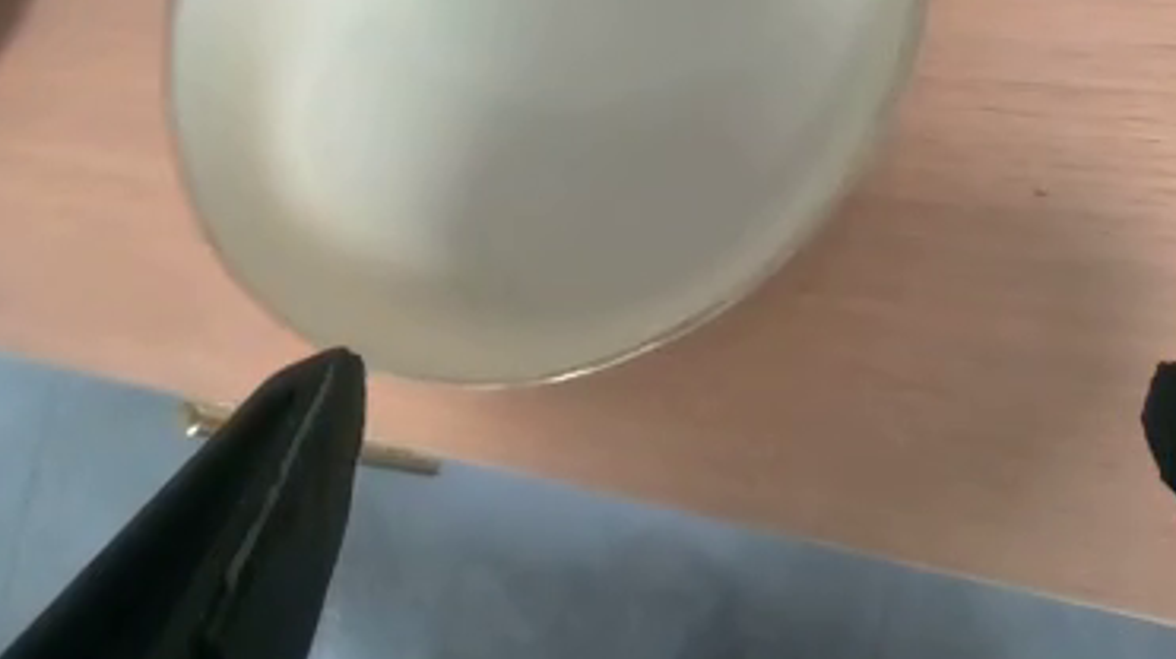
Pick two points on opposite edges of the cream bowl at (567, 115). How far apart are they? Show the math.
Physical span: about 14.1 cm
Endpoints: (172, 115), (882, 115)
Apparent span = 882 - 172 = 710 px
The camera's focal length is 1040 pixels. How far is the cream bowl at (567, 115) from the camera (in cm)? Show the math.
Depth = focal length * physical span / apparent span = 1040 * 14.1 / 710 = 20.7 cm
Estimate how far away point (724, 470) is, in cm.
19.1
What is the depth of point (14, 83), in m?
0.252
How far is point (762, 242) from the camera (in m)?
0.197
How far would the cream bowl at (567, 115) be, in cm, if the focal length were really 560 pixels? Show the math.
Depth = focal length * physical span / apparent span = 560 * 14.1 / 710 = 11.1 cm
